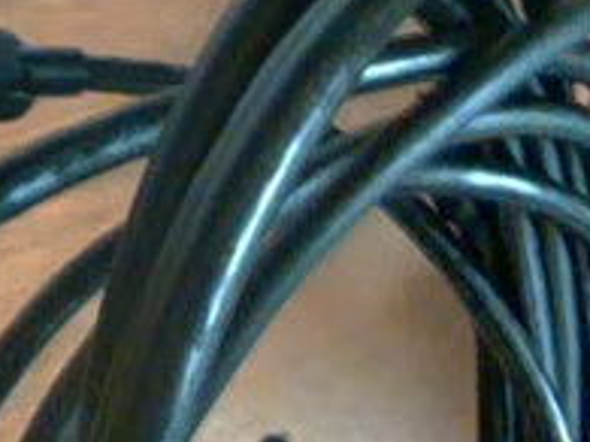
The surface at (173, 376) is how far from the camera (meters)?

Somewhere near 0.074 m.

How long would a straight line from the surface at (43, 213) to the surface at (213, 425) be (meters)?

Approximately 0.107 m.

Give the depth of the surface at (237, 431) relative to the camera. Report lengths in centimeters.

39.4 cm, roughly.

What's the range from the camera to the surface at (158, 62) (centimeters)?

41.4 cm or so.

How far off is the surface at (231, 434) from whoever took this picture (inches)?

The surface at (231, 434) sits about 15.5 in away.

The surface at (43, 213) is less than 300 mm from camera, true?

Nope

